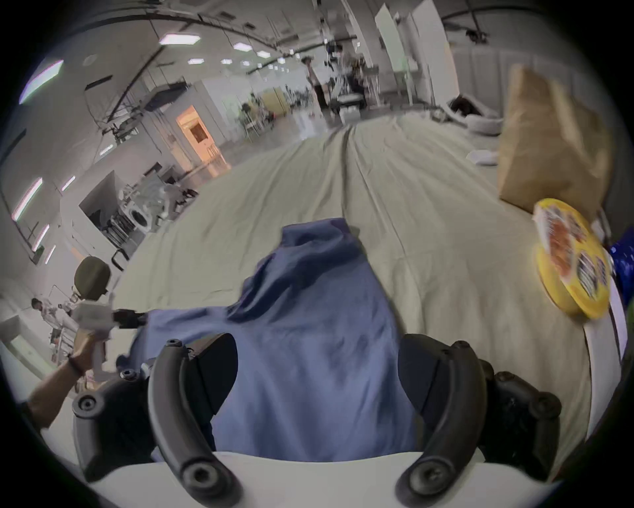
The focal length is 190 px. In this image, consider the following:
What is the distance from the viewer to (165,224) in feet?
2.684

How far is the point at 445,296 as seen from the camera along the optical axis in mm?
171

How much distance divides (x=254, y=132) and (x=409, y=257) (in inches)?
240.75

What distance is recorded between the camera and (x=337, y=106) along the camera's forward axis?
2.915 m

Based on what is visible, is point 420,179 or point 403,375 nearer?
point 403,375

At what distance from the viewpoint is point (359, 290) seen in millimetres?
208

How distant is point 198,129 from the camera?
5070 millimetres

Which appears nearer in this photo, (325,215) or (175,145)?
(325,215)

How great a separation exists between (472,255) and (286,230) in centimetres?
26.8

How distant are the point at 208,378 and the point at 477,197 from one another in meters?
0.384

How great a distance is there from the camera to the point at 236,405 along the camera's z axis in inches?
6.57

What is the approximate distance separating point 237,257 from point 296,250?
0.141 m

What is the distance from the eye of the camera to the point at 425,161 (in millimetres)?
325

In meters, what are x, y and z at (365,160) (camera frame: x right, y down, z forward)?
(0.114, -0.221, 0.399)

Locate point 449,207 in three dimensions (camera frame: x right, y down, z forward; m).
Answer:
(0.204, -0.072, 0.237)

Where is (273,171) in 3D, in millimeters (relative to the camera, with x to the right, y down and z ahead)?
(-138, -262, 551)

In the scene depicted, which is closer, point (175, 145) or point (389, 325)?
point (389, 325)

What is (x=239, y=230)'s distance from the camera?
1.300 ft

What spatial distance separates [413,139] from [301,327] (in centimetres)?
52.0

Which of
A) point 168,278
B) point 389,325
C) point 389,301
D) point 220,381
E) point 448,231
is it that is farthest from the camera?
point 168,278

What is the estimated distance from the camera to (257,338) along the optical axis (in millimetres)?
218

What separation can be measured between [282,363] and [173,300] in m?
0.328

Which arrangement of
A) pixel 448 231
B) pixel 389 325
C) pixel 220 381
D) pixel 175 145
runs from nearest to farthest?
1. pixel 220 381
2. pixel 389 325
3. pixel 448 231
4. pixel 175 145
